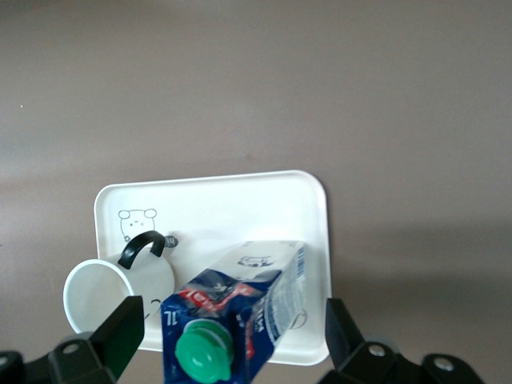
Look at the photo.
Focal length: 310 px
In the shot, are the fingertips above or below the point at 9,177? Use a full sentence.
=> The fingertips appear below the point at 9,177 in the shot.
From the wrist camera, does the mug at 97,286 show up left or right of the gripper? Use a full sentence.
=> Compared with the jaws, the mug at 97,286 is off to the left.
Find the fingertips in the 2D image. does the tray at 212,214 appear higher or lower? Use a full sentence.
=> In the 2D image, the tray at 212,214 appears higher than the fingertips.
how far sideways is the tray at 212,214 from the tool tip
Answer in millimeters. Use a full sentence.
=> The horizontal offset in the image from the tool tip to the tray at 212,214 is 43 millimeters to the left.
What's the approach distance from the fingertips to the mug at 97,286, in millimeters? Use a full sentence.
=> For the fingertips to be even with the mug at 97,286, the arm must advance 200 millimeters.
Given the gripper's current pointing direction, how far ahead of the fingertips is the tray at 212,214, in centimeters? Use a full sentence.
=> Along where the gripper points, the separation between its tips and the tray at 212,214 is 21.6 centimeters.
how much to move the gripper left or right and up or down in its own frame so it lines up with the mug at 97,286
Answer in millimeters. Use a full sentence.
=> The alignment correction needed for the mug at 97,286 in the end effector's frame is 181 millimeters to the left and 75 millimeters down.
